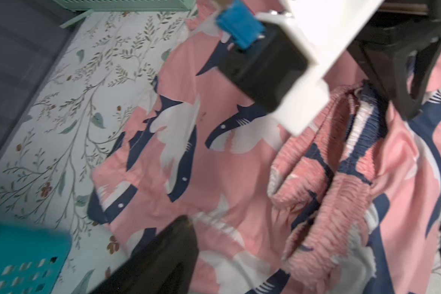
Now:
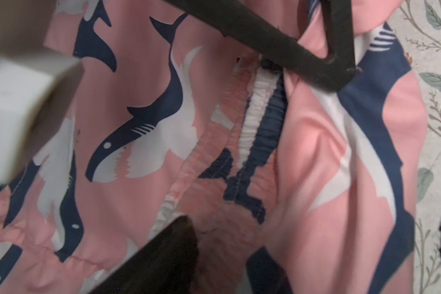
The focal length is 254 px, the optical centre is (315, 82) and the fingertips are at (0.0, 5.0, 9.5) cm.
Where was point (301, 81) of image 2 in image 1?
[397, 111]
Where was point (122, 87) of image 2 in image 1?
[236, 90]
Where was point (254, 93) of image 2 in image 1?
[358, 114]
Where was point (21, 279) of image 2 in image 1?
[141, 208]
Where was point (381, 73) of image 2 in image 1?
[433, 115]
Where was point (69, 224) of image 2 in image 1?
[180, 176]
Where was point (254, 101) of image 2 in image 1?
[358, 119]
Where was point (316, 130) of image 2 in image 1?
[404, 139]
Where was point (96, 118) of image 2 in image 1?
[218, 106]
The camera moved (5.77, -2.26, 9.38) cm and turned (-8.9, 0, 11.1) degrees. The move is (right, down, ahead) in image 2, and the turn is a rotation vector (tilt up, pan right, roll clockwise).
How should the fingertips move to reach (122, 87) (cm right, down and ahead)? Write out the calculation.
In image 1: (236, 90)
Lens distortion: small
Corrected for the turn = (236, 90) rotated by (8.9, 0, -11.1) degrees = (235, 66)
Shift in x = 235 - 122 = 113 px
Pixels from centre = 235 - 315 = -80 px
Depth = (focal length · move right - pixels from centre · move ahead) / shift = (254 · 5.77 - (-80) · 9.38) / 113 = (1465.58 - (-750.4)) / 113 = 2215.98 / 113 = 19.6 cm
Right of the camera = (x - centre x) · depth / focal length = (122 - 315) · 19.6 / 254 = -14.9 cm
Down from the camera = (y - centre y) · depth / focal length = (87 - 82) · 19.6 / 254 = 0.4 cm
Offset = (right, down, depth) - fingertips = (-14.9, 0.4, 19.6) - (0.0, 5.0, 9.5) = (-14.9, -4.6, 10.1) cm
Between the fingers? no
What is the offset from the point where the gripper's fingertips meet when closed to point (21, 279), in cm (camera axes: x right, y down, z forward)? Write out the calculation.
In image 1: (141, 208)
Lens distortion: small
Corrected for the turn = (141, 208) rotated by (8.9, 0, -11.1) degrees = (175, 190)
Shift in x = 175 - 21 = 154 px
Pixels from centre = 175 - 315 = -140 px
Depth = (focal length · move right - pixels from centre · move ahead) / shift = (254 · 5.77 - (-140) · 9.38) / 154 = (1465.58 - (-1313.2)) / 154 = 2778.78 / 154 = 18.0 cm
Right of the camera ≈ -21.0 cm
Down from the camera ≈ 13.1 cm
Offset = (right, down, depth) - fingertips = (-21.0, 13.1, 18.0) - (0.0, 5.0, 9.5) = (-21.0, 8.1, 8.5) cm
Between the fingers? no
